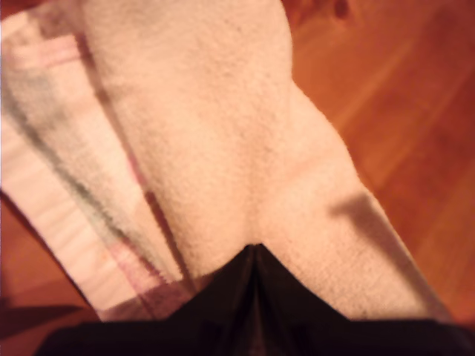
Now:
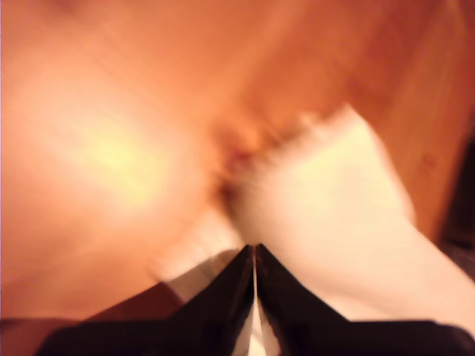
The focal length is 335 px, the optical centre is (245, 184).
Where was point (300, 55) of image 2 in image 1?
[399, 94]
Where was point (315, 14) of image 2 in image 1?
[415, 55]
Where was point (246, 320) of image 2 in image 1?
on the gripper
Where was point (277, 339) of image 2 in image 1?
on the gripper
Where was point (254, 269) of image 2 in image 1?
on the gripper
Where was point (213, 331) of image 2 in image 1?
on the gripper
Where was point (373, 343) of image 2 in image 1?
on the gripper
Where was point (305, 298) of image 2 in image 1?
on the gripper
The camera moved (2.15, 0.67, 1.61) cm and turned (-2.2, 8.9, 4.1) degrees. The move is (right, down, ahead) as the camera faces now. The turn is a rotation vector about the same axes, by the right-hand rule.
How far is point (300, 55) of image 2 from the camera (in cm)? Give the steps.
Match in image 1: (399, 94)
Lens distortion: small
Without the rotation = (399, 94) rotated by (2.2, -8.9, -4.1) degrees = (334, 77)
Shift in x = 334 - 300 = 34 px
Pixels from centre = 334 - 245 = 89 px
Depth = (focal length * move right - pixels from centre * move ahead) / shift = (335 * 2.15 - 89 * 1.61) / 34 = (720.25 - 143.29) / 34 = 576.96 / 34 = 17.0 cm
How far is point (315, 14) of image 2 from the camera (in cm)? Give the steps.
Match in image 1: (415, 55)
Lens distortion: small
Without the rotation = (415, 55) rotated by (2.2, -8.9, -4.1) degrees = (347, 39)
Shift in x = 347 - 315 = 32 px
Pixels from centre = 347 - 245 = 102 px
Depth = (focal length * move right - pixels from centre * move ahead) / shift = (335 * 2.15 - 102 * 1.61) / 32 = (720.25 - 164.22) / 32 = 556.03 / 32 = 17.4 cm
